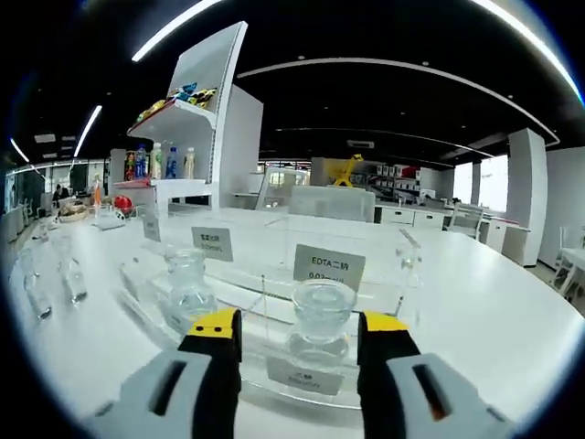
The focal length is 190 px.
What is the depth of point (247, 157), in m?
3.154
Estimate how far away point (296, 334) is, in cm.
11.3
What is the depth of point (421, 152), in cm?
451.2
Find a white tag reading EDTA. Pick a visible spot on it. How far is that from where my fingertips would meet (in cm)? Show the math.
Where the fingertips would meet: pixel (316, 299), depth ~ 12.8 cm
White tag reading EDTA: pixel (329, 265), depth ~ 13.1 cm
Ahead = object depth - fingertip depth = 13.1 - 12.8 = 0.3 cm
Right of the fingertips ~ 0.9 cm
Down from the fingertips ~ -2.4 cm
Straight-line distance = sqrt(ahead**2 + right**2 + down**2) = sqrt(0.3**2 + 0.9**2 + (-2.4)**2) = 2.6 cm
